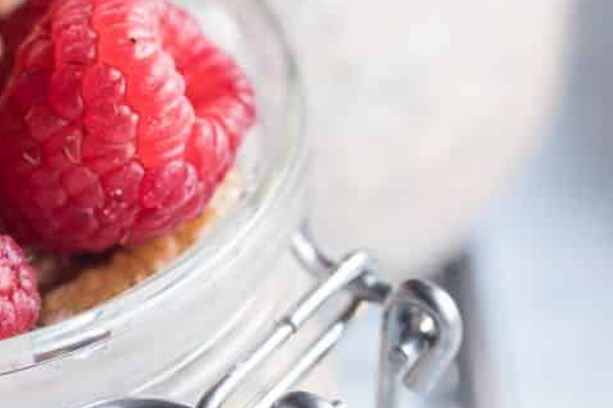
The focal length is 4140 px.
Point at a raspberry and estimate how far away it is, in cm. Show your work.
Pixel: (111, 121)
Opposite edges: (27, 242), (185, 13)
Apparent span = sqrt((185 - 27)^2 + (242 - 13)^2) = 278 px
Physical span: about 2.4 cm
Distance = focal length * physical span / apparent span = 4140 * 2.4 / 278 = 35.7 cm
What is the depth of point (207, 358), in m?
0.367
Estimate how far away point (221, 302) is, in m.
0.365
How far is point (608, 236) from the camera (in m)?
0.490
